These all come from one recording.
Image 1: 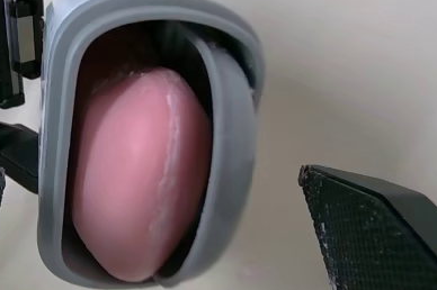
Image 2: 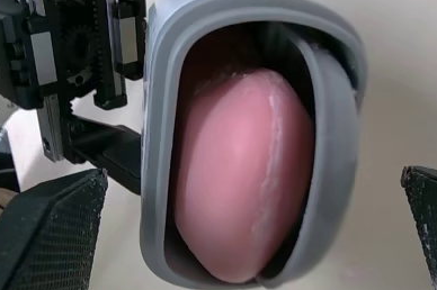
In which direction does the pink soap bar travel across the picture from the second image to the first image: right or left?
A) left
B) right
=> A
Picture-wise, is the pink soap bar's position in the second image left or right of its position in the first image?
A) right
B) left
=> A
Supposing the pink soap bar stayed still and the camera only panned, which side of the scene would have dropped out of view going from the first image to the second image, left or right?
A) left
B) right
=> B
